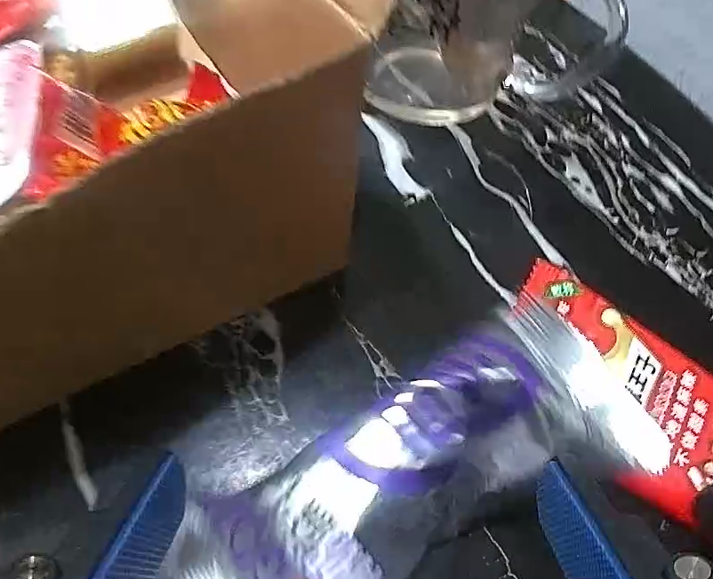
* **farther one between pixel (610, 224) and pixel (191, 457):** pixel (610, 224)
* **farther one between pixel (5, 11) and pixel (191, 215):** pixel (5, 11)
* **farther one between pixel (488, 122) and pixel (111, 384):** pixel (488, 122)
* **pixel (566, 248) camera depth:** 0.200 m
* **pixel (566, 248) to pixel (610, 224) dist:** 0.029 m
